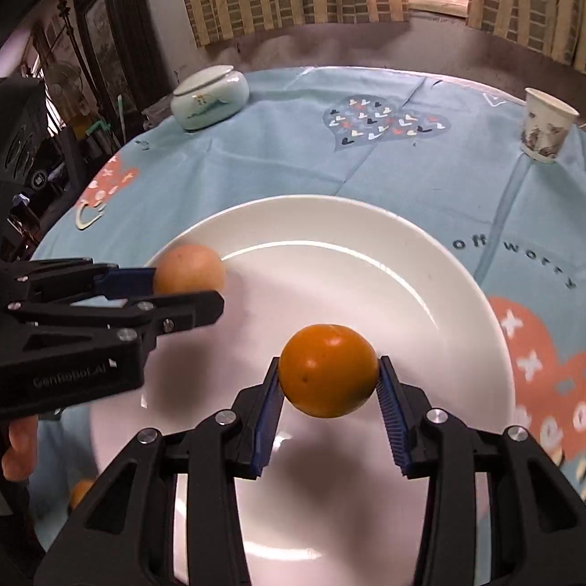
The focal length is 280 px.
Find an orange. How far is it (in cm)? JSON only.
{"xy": [327, 365], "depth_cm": 9.3}
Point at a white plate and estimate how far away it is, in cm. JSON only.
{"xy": [332, 513], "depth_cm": 11.3}
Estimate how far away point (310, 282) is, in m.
0.180
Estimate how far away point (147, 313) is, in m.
0.089
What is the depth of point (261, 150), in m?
0.288
